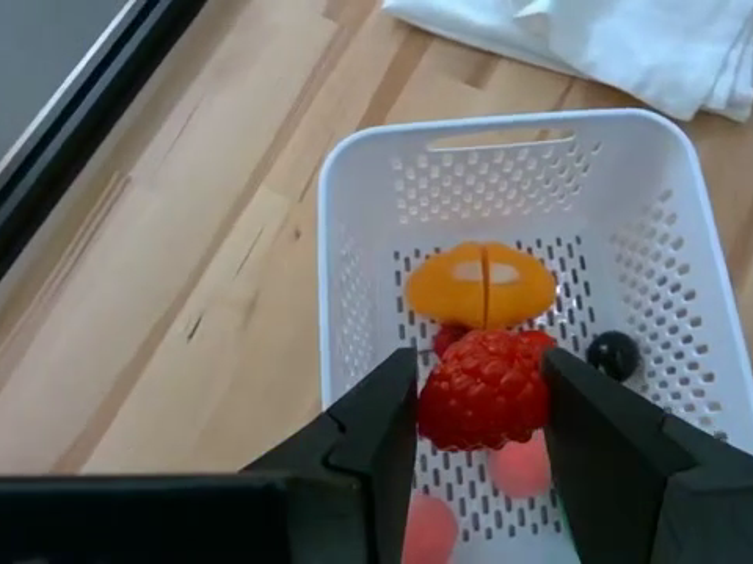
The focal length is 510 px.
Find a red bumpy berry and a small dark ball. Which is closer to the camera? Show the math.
Red bumpy berry: at (483, 397), depth ≈ 9.5 cm
Small dark ball: at (612, 353), depth ≈ 24.2 cm
Compare the depths: 9.5 < 24.2
Answer: red bumpy berry
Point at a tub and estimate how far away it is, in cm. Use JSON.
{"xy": [347, 249], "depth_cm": 21.4}
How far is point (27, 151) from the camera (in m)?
0.27
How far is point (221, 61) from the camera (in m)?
0.30
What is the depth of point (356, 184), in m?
0.22
